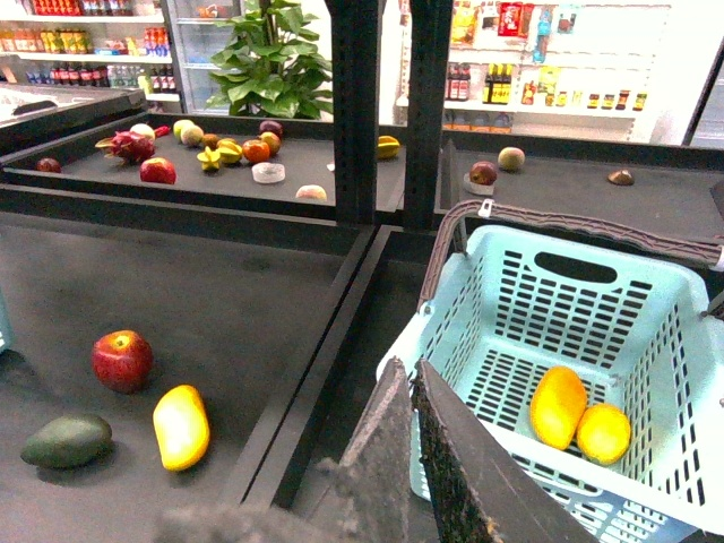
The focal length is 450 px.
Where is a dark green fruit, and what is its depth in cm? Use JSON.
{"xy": [68, 440], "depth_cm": 51.5}
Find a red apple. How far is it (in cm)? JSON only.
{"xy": [121, 360], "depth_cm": 59.6}
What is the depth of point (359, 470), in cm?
6.3
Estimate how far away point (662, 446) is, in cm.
44.8
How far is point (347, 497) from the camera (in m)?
0.057
